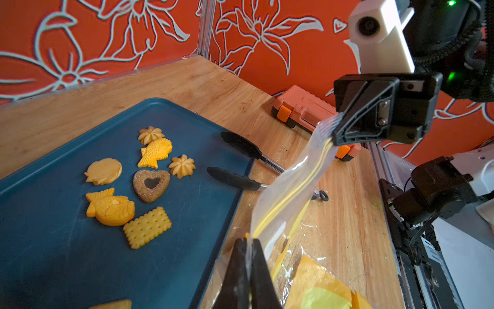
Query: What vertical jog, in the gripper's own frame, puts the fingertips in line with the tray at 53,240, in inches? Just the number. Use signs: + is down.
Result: 3.2
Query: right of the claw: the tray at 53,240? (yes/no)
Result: no
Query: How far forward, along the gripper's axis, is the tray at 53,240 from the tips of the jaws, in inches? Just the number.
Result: 2.6
